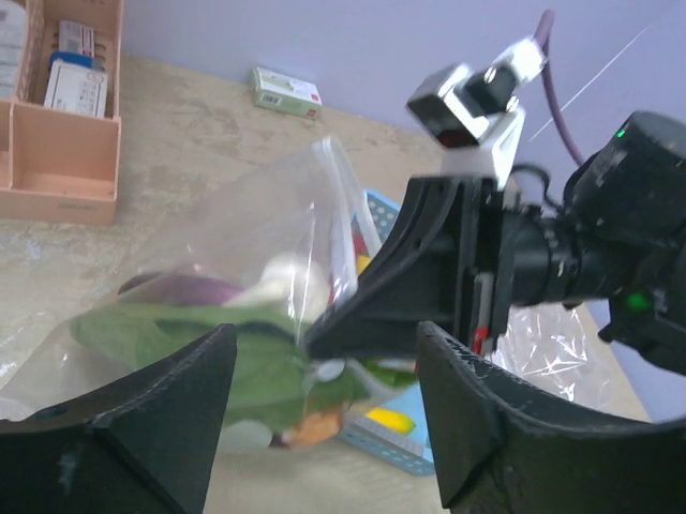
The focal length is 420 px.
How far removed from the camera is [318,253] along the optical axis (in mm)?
239

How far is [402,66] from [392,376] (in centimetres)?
65.2

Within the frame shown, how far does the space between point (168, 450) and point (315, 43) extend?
69.2 cm

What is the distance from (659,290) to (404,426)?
296 mm

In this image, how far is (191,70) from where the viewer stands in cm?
63.5

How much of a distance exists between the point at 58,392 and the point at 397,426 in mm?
317

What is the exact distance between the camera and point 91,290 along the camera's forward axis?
1.285ft

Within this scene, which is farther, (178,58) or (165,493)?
(178,58)

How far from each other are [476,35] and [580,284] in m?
0.637

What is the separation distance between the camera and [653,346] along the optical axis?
0.805ft

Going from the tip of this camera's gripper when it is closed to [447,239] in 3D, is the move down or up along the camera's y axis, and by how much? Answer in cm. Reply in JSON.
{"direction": "up", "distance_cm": 3.6}

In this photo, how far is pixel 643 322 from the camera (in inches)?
9.48

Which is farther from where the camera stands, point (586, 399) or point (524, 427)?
point (586, 399)

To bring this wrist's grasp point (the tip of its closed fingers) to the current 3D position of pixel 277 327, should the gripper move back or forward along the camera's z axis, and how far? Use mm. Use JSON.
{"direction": "forward", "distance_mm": 72}

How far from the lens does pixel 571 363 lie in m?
0.668

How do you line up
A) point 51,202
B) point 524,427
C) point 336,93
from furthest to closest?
point 336,93
point 51,202
point 524,427

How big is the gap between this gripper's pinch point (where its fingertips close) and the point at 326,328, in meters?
0.072

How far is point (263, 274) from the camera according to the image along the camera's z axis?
0.238 m

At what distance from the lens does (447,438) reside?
0.104m

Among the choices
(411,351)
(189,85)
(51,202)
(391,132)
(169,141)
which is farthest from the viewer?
(391,132)

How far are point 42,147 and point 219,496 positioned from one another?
0.367 m

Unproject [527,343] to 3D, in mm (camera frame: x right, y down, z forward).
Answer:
(280, 129, 647)

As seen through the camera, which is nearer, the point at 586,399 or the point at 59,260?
the point at 59,260

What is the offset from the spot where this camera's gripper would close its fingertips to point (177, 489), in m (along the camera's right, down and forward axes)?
(-0.030, 0.027, -0.055)

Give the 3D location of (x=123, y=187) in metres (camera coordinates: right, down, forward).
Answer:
(-0.255, -0.083, 0.469)

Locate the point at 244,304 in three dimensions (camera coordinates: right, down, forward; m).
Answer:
(-0.057, 0.024, 0.228)

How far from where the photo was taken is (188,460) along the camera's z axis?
9.9 cm
